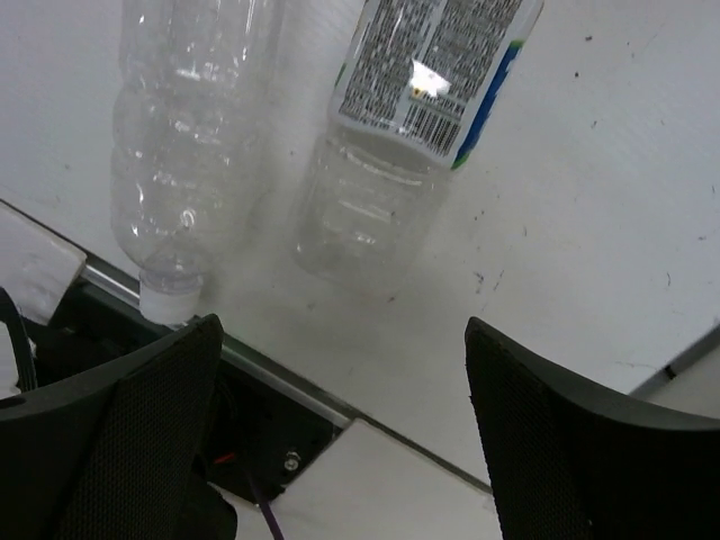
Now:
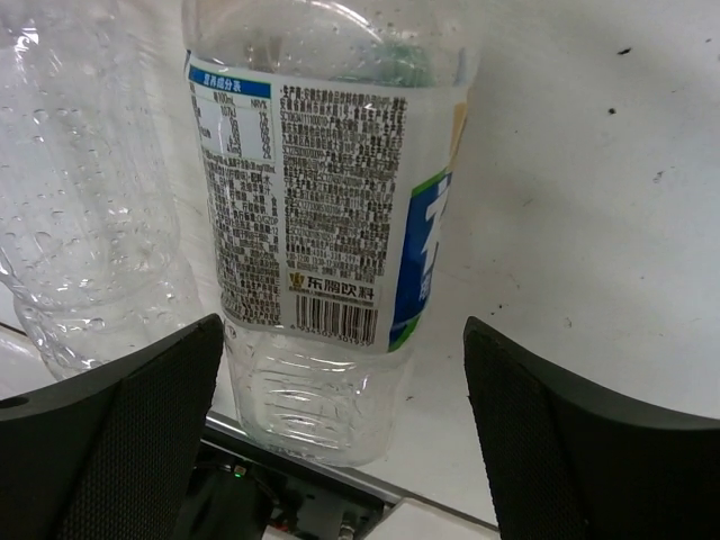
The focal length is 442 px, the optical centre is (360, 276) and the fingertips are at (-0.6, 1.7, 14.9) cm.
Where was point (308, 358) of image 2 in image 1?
[392, 166]
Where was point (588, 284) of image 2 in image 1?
[542, 199]
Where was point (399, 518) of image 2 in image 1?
[346, 443]
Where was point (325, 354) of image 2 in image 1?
[408, 163]
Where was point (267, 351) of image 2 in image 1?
[362, 157]
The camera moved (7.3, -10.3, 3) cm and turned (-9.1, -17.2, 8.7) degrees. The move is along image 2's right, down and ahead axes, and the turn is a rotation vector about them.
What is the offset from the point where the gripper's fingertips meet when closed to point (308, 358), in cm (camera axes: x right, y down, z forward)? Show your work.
In image 1: (392, 166)
Lens distortion: small
Corrected for the turn = (392, 166) rotated by (9.1, 17.2, -8.7) degrees = (513, 62)
Parallax in y = 62 - 358 = -296 px
Pixels from centre = 62 - 276 = -214 px
Depth = (focal length × move down - pixels from centre × move ahead) / parallax = (442 × (-10.3) - (-214) × 3) / (-296) = (-4552.6 - (-642)) / (-296) = -3910.6 / (-296) = 13.2 cm
Right of the camera = (x - centre x) × depth / focal length = (308 - 360) × 13.2 / 442 = -1.6 cm
Down from the camera = (y - centre y) × depth / focal length = (358 - 276) × 13.2 / 442 = 2.4 cm
From the fingertips = (right, down, depth) - fingertips = (-1.6, 2.4, 13.2) - (-0.6, 1.7, 14.9) = (-1.0, 0.7, -1.7) cm
If I closed now, would that point be between the fingertips? yes
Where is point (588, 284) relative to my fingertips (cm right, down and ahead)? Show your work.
In image 1: (542, 199)
Lens distortion: small
Corrected for the turn = (542, 199) rotated by (9.1, 17.2, -8.7) degrees = (716, 54)
Parallax in y = 54 - 284 = -230 px
Pixels from centre = 54 - 276 = -222 px
Depth = (focal length × move down - pixels from centre × move ahead) / parallax = (442 × (-10.3) - (-222) × 3) / (-230) = (-4552.6 - (-666)) / (-230) = -3886.6 / (-230) = 16.9 cm
Right of the camera = (x - centre x) × depth / focal length = (588 - 360) × 16.9 / 442 = 8.7 cm
Down from the camera = (y - centre y) × depth / focal length = (284 - 276) × 16.9 / 442 = 0.3 cm
From the fingertips = (right, down, depth) - fingertips = (8.7, 0.3, 16.9) - (-0.6, 1.7, 14.9) = (9.3, -1.4, 2.0) cm
If I closed now, would that point be between the fingertips? no
